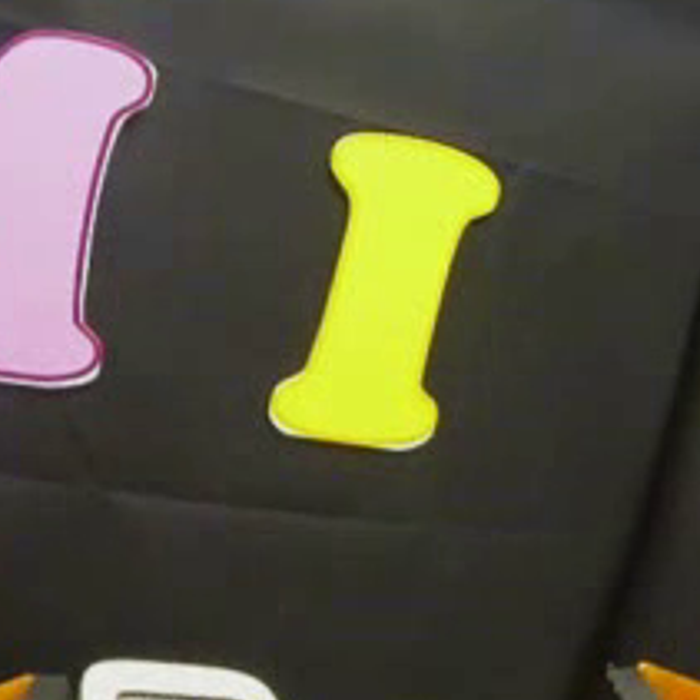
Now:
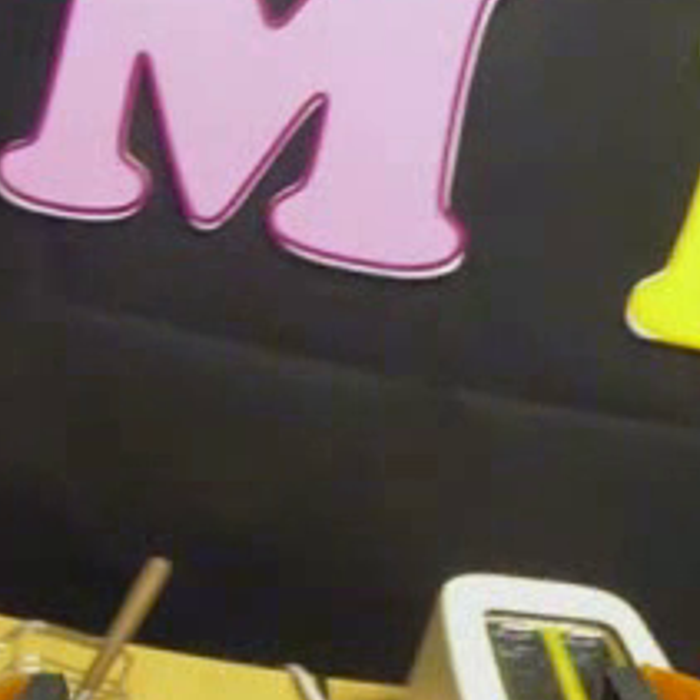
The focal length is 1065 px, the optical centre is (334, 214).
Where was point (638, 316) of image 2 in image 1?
[280, 415]
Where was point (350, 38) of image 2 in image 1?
out of view
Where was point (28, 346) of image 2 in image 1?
out of view
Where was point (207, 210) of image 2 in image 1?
out of view
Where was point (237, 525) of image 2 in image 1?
out of view
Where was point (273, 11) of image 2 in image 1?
out of view
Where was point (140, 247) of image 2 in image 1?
out of view
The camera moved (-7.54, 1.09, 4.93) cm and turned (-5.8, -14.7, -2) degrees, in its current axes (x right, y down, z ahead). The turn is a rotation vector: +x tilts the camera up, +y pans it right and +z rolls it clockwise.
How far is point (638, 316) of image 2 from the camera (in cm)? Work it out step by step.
Match in image 1: (280, 415)
Lens distortion: too large to triangulate
Estimated depth ≈ 85.6 cm
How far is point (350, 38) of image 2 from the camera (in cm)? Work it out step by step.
Match in image 1: out of view, so can't triangulate
Estimated depth ≈ 80.3 cm
